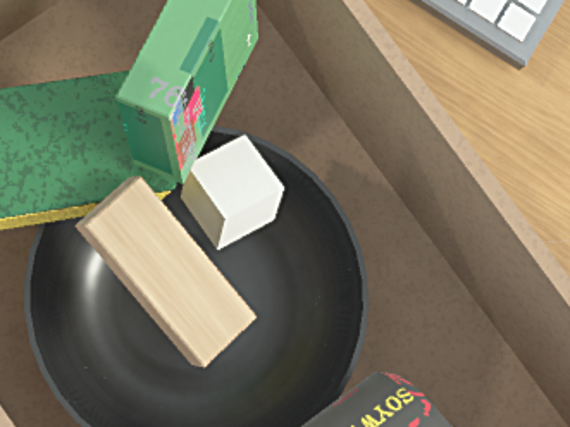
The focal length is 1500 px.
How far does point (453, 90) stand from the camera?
33.77 inches

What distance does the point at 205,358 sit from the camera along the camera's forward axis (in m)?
0.72

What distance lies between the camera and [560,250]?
33.75 inches

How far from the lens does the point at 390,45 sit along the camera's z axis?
72.7cm

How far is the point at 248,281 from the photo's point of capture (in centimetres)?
81.5

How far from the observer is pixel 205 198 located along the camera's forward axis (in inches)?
29.81

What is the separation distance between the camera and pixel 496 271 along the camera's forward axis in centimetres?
78.2
